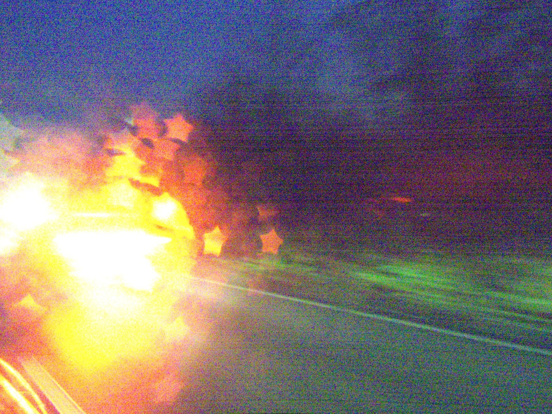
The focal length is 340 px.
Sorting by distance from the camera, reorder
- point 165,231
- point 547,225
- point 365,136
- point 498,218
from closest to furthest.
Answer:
point 165,231, point 547,225, point 498,218, point 365,136

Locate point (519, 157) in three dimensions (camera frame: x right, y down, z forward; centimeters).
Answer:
(622, -124, 866)

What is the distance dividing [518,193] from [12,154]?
31128 millimetres

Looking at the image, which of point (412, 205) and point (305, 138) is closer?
point (412, 205)

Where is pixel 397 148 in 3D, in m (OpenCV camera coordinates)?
(3.84, -1.80, 10.73)

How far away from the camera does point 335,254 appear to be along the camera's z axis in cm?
993

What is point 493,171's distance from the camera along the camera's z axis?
983 cm

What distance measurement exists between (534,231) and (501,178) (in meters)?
2.21

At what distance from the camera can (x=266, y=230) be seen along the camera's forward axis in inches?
528

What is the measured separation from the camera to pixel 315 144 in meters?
14.5

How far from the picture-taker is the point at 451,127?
9299 mm

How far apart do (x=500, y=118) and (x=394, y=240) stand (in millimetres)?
4058

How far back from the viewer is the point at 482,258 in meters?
7.72

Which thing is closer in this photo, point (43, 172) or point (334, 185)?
point (334, 185)

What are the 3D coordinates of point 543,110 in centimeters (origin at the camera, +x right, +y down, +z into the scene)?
(648, -227, 818)

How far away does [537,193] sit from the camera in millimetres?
8264

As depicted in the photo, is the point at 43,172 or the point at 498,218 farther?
the point at 43,172

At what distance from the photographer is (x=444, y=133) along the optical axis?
31.4ft

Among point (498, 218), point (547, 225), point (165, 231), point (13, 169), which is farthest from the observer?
point (13, 169)

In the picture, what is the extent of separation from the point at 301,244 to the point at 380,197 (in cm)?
332

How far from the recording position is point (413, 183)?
1031 centimetres

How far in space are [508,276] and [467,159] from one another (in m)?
3.83

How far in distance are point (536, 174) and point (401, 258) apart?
148 inches
